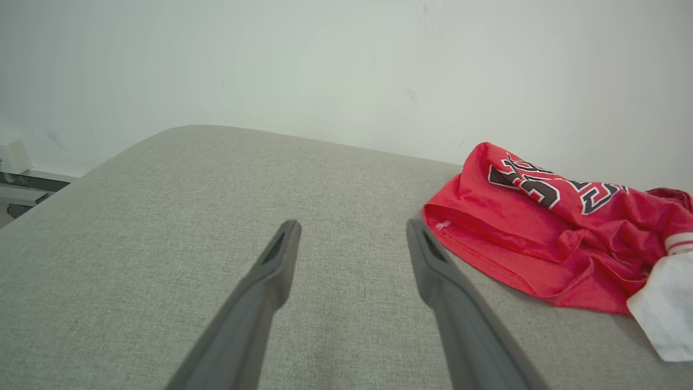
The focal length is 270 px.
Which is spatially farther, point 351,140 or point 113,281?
point 351,140

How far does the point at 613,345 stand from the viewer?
0.703 ft

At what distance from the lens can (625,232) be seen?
0.260 metres

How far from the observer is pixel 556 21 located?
53.9cm

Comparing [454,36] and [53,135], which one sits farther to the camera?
[53,135]

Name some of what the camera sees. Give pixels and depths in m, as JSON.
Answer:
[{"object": "garment", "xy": [541, 232], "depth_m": 0.287}]

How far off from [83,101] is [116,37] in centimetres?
19.8

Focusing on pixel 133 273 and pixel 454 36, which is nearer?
pixel 133 273

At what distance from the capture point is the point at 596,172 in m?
0.722

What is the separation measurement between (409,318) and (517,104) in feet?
2.134

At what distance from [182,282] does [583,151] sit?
3.038 feet

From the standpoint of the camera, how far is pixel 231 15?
536 millimetres

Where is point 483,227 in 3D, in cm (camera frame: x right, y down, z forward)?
(14.5, 2.2, 28.1)

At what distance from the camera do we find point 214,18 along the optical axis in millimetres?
538

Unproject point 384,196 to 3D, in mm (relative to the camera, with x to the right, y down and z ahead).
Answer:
(46, -12, 325)

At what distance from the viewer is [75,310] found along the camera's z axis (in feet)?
0.559

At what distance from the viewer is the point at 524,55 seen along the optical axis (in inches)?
22.55

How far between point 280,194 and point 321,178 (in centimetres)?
6.3
